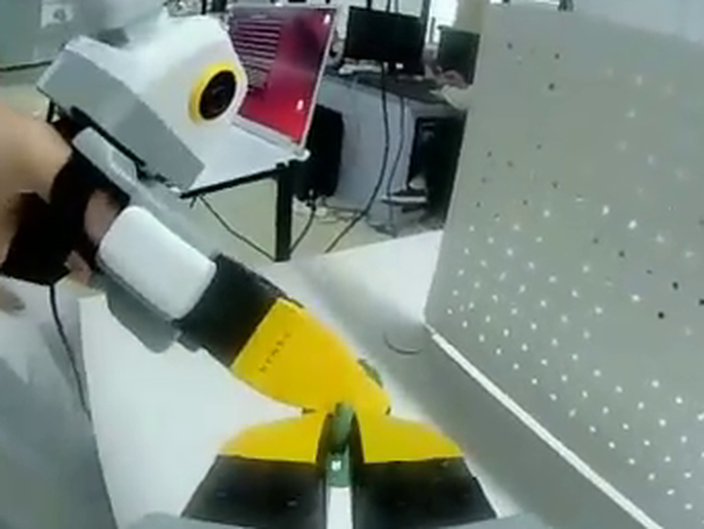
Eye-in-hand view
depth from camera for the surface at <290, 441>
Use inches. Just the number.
3.6
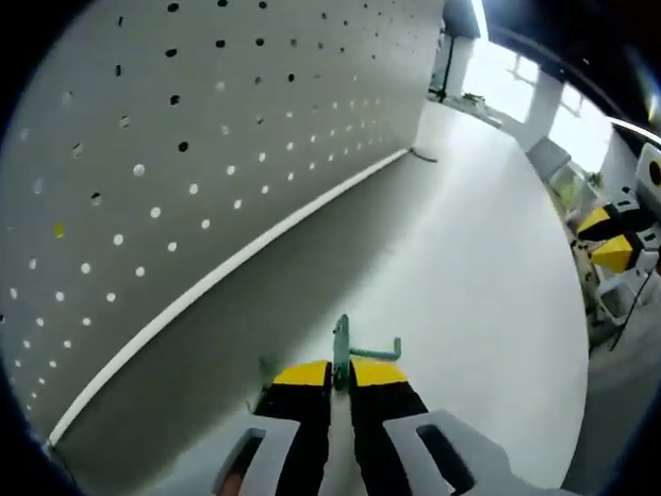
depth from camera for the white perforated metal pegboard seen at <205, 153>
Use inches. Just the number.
4.0
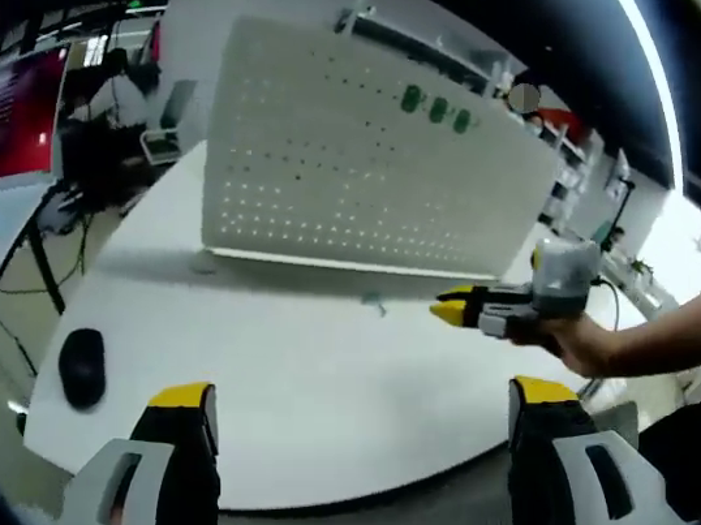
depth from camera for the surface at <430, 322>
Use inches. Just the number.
17.9
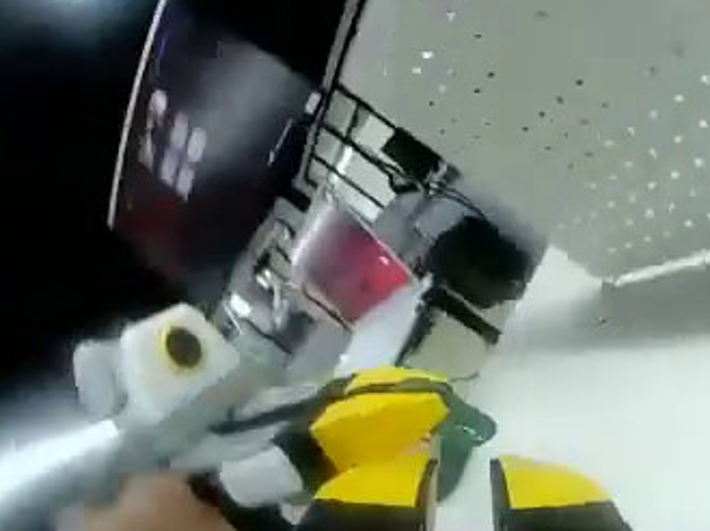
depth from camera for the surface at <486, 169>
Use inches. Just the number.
17.1
